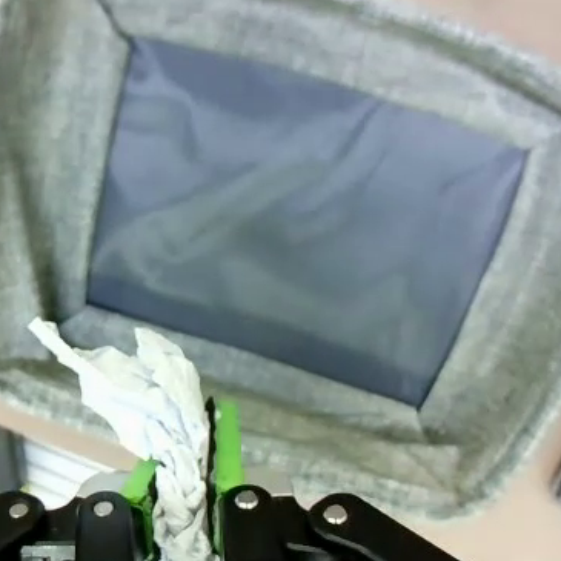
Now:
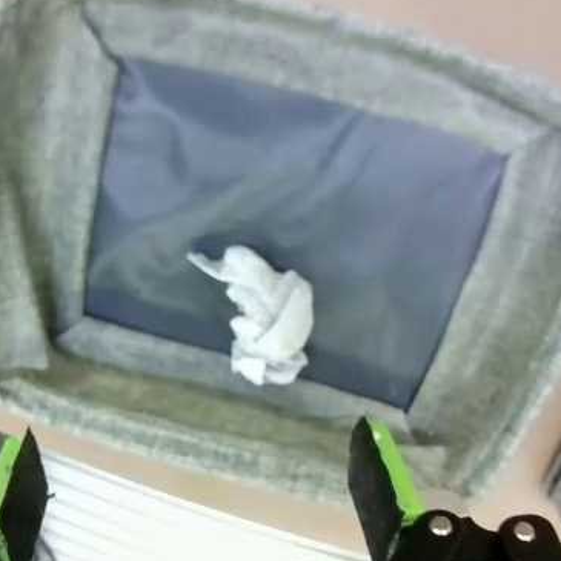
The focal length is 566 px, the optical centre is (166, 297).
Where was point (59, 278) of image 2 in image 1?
[60, 265]
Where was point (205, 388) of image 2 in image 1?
[211, 381]
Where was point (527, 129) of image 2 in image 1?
[551, 124]
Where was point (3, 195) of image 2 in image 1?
[6, 175]
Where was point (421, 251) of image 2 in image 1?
[439, 245]
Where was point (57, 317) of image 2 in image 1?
[58, 305]
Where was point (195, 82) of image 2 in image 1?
[210, 63]
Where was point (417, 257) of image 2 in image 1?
[434, 252]
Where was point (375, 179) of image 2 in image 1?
[394, 169]
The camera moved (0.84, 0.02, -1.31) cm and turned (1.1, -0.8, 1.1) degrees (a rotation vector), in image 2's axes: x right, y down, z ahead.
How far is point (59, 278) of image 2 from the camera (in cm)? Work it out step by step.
Match in image 1: (60, 265)
Lens distortion: small
With the camera's turn undone = (60, 265) rotated by (-1.1, 0.8, -1.1) degrees = (68, 278)
Parallax in x = 68 - 59 = 9 px, too small to triangulate
Depth ≈ 32.7 cm
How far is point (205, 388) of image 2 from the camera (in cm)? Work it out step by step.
Match in image 1: (211, 381)
Lens distortion: small
With the camera's turn undone = (211, 381) rotated by (-1.1, 0.8, -1.1) degrees = (221, 391)
Parallax in x = 221 - 205 = 16 px
Pixels from centre = 221 - 166 = 55 px
Depth = (focal length × move right - pixels from centre × move ahead) / parallax = (566 × 0.84 - 55 × (-1.31)) / 16 = (475.44 - (-72.05)) / 16 = 547.49 / 16 = 34.2 cm
